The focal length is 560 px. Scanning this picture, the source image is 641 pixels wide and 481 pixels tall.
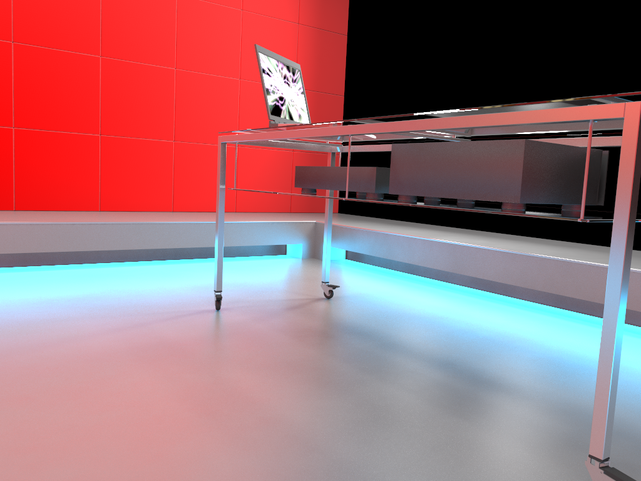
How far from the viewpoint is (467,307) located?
8.07 ft

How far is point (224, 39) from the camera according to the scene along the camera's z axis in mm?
4054

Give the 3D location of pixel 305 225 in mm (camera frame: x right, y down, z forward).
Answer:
(-98, -102, 3692)

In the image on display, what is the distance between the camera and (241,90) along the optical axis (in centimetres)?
418

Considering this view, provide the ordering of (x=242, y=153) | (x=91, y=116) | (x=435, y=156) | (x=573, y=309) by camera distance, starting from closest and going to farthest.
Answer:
(x=435, y=156) < (x=573, y=309) < (x=91, y=116) < (x=242, y=153)

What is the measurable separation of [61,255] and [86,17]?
5.14 feet

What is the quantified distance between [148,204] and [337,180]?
244 centimetres

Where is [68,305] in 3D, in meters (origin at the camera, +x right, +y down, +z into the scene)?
(-0.97, 0.25, 2.13)

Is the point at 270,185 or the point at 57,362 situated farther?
the point at 270,185

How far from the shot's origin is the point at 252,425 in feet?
3.88

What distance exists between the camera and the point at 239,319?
2060 mm

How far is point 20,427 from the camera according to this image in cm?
112

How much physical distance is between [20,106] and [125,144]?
650 millimetres

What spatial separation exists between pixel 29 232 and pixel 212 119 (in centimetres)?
171

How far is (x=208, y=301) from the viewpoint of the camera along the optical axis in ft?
7.61

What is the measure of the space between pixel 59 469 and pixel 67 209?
9.54ft

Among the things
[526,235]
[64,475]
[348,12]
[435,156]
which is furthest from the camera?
[348,12]

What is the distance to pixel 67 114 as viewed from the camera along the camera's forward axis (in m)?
3.50

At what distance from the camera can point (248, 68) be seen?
4192 millimetres

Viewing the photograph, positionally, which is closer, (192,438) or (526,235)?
(192,438)

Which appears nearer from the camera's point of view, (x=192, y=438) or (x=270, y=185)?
(x=192, y=438)

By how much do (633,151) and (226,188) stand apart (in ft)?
11.6

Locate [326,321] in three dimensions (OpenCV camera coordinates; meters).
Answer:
(0.02, 0.30, 2.08)
